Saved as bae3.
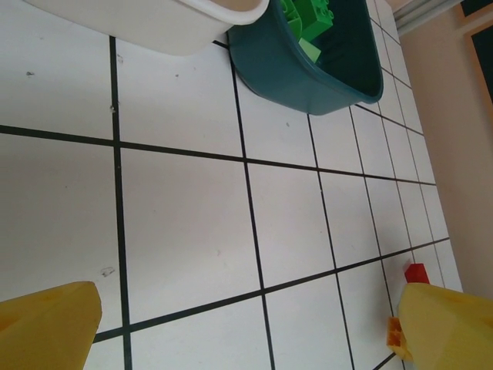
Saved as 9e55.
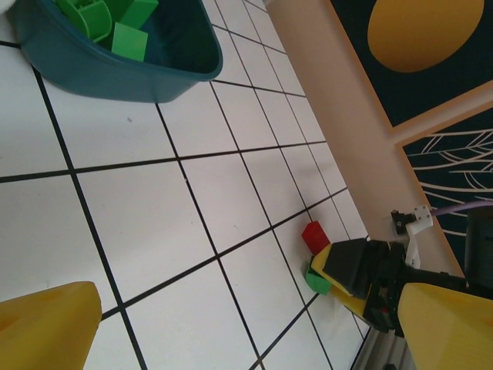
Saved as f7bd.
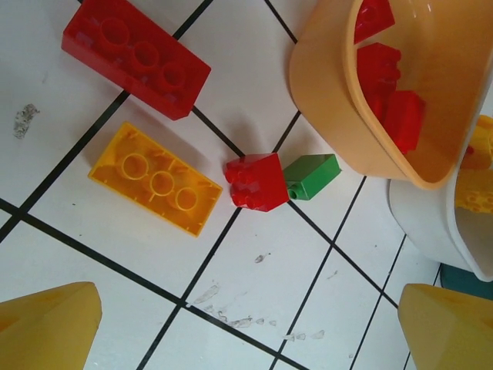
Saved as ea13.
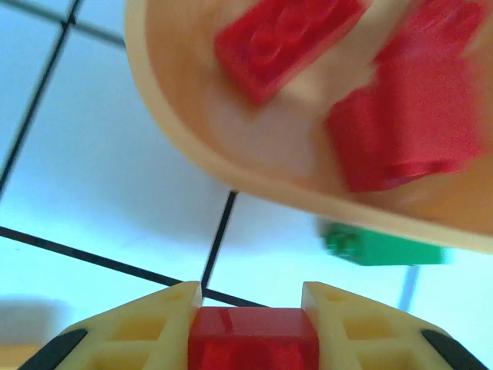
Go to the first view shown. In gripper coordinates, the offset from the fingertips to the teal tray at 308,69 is four centimetres to the right, five centimetres up and sixteen centimetres forward.
